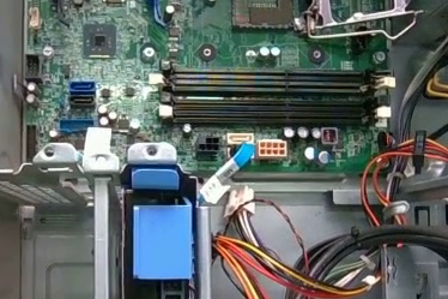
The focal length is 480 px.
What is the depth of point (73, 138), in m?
0.305
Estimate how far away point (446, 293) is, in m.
0.316
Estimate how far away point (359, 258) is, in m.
0.307
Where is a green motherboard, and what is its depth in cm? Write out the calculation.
Pixel: (213, 34)
Edges: (26, 46), (386, 46)
Size in pixels = 386 − 26 = 360 px
Real size ≈ 24.2 cm
Depth = focal length × real size / size in pixels = 480 × 24.2 / 360 = 32.3 cm
